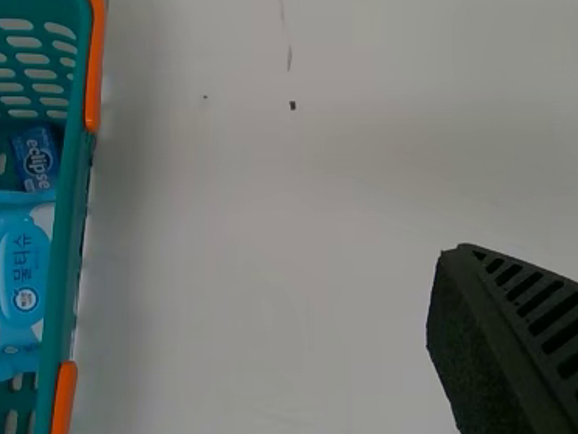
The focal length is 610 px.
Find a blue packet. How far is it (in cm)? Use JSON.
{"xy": [16, 220], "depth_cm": 46.3}
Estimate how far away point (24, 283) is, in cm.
44.4
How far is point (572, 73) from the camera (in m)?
0.404
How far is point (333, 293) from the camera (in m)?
0.357
